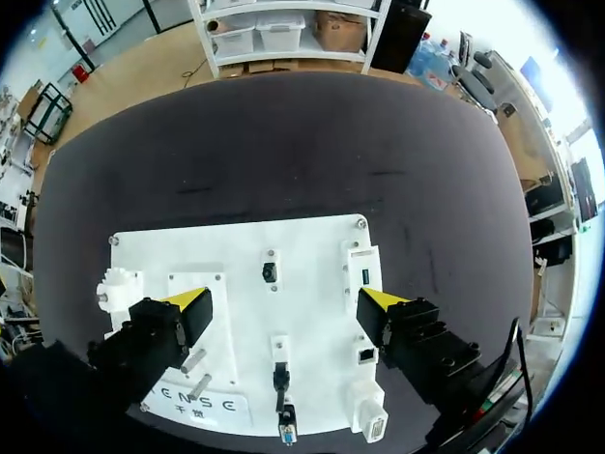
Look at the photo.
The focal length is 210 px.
Between pixel x=414, y=137 and the white socket board at x=238, y=256, the one closer to the camera is the white socket board at x=238, y=256.
Along the camera's viewing axis, pixel x=304, y=384 is 6.2 in out.
The distance between the lens and pixel x=394, y=73 is 42.8 in.
